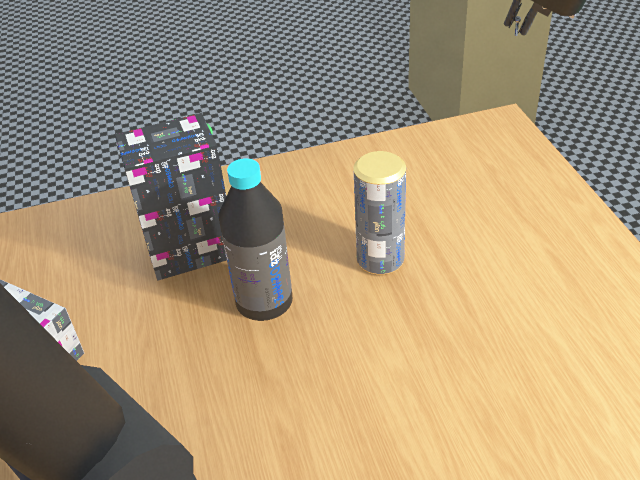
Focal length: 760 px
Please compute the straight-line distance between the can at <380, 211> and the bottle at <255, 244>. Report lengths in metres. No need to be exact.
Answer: about 0.14 metres
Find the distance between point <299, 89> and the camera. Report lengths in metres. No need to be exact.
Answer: about 2.55 metres
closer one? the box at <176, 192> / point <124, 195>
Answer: the box at <176, 192>
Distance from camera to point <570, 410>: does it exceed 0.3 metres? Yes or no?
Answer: yes
